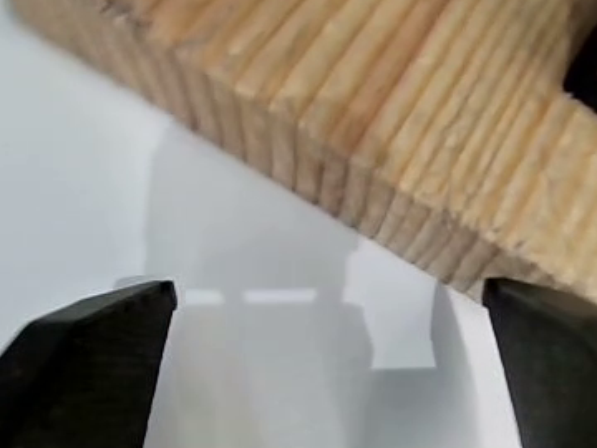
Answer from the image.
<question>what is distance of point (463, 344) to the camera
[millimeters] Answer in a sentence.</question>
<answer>The distance between the lens and point (463, 344) is 110 mm.</answer>
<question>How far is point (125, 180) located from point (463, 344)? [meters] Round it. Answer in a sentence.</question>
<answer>Measured point to point, point (125, 180) and point (463, 344) are 0.09 m apart.</answer>
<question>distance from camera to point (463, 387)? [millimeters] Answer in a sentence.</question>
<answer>The range from the camera to point (463, 387) is 107 mm.</answer>
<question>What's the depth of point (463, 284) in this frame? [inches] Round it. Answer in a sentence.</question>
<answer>From the viewpoint of this photo, point (463, 284) is 4 in away.</answer>
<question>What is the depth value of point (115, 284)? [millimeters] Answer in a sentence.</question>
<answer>The depth of point (115, 284) is 115 mm.</answer>
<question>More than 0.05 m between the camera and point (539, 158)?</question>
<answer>yes</answer>
